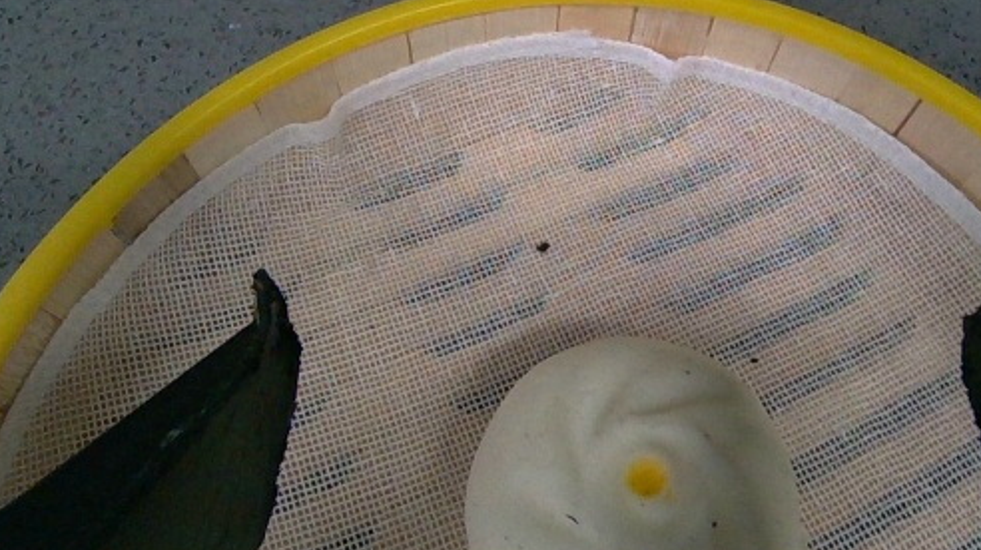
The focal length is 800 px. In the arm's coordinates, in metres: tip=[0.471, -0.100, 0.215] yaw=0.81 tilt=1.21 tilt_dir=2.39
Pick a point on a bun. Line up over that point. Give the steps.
Bun: pixel (635, 515)
Going straight down, the gripper lands at: (608, 435)
Offset right in the image ≈ 0.003 m
Offset up in the image ≈ -0.012 m
Image right, in the arm's axes = (cos(yaw), sin(yaw)) = (cos(0.81), sin(0.81)) = (0.689, 0.724)
Image up, in the arm's axes = (-sin(yaw), cos(yaw)) = (-0.724, 0.689)
Move = offset right × image right + offset up × image up = 0.003 × (0.689, 0.724) + (-0.012) × (-0.724, 0.689) = (0.011, -0.006) m
Goal = tip + move = (0.471, -0.100) + (0.011, -0.006) = (0.482, -0.106) m
Length of the move = √(0.011² + (-0.006)²) = 0.013 m
Lined up already (within 0.02 m)? 0.013 < 0.02, so yes
